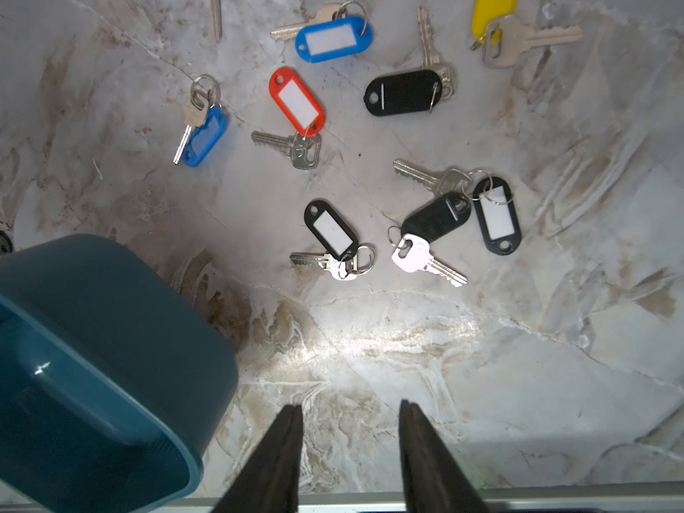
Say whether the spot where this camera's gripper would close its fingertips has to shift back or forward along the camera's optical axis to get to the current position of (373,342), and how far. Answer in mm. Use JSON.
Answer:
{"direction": "forward", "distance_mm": 125}

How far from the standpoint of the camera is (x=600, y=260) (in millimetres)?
174

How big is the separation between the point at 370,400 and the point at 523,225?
0.540 ft

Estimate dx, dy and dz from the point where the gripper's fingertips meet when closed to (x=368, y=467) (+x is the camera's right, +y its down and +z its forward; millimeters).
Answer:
(19, 115, 147)

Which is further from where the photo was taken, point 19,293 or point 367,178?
point 367,178

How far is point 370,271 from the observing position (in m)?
0.210

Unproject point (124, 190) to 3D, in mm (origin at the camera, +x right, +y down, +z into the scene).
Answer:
(-181, -52, 247)

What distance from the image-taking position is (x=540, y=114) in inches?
6.61

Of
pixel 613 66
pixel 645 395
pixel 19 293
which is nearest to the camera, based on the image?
pixel 19 293

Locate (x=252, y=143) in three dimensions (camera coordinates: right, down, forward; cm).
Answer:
(-6.5, -7.7, 21.4)

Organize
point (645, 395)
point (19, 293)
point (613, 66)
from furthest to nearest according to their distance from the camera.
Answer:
point (645, 395), point (613, 66), point (19, 293)

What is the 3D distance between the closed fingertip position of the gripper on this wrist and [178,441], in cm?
11.0

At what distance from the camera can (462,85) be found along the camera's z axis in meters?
0.175

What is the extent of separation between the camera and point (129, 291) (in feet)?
0.568

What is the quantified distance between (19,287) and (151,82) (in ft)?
0.532

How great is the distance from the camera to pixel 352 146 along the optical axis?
0.197 m

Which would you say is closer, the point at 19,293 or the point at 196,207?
the point at 19,293

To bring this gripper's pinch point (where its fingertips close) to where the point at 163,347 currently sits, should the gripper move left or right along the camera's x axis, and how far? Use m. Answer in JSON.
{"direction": "left", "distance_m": 0.106}

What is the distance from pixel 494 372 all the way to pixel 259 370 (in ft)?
0.609

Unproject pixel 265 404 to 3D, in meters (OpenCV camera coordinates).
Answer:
(-0.066, 0.120, 0.255)

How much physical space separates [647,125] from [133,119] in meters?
0.348

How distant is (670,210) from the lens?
6.34 inches

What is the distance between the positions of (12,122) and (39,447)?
0.841 feet

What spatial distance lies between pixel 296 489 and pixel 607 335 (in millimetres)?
209

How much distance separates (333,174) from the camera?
20.4cm

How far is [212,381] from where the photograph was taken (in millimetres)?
187

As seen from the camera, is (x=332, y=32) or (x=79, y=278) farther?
(x=332, y=32)
